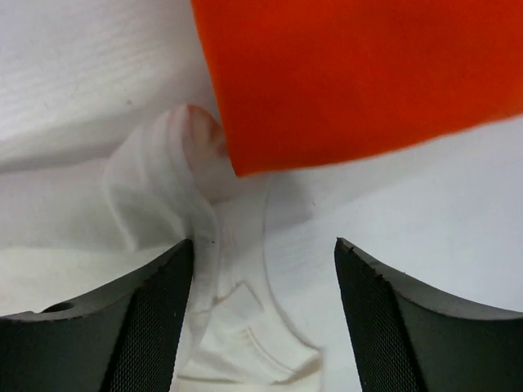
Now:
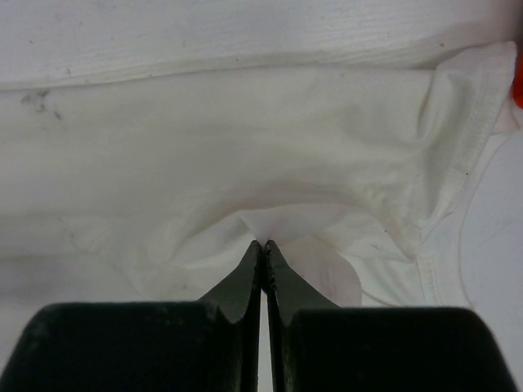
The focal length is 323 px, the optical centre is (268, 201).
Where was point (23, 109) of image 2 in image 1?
out of view
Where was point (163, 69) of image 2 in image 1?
out of view
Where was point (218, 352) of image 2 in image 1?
on the gripper
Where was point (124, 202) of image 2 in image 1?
out of view
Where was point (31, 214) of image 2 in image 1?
out of view
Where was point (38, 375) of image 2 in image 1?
on the gripper
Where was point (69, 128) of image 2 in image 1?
out of view
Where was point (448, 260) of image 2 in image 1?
[271, 323]
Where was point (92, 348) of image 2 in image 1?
on the gripper
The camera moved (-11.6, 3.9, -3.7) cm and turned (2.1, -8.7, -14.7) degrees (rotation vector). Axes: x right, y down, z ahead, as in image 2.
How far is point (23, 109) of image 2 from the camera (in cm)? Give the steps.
Same point in image 1: out of view, so can't triangulate
Depth by eye ~ 18.1 cm
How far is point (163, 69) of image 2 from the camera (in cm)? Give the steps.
Same point in image 1: out of view, so can't triangulate
Depth by eye ~ 17.4 cm
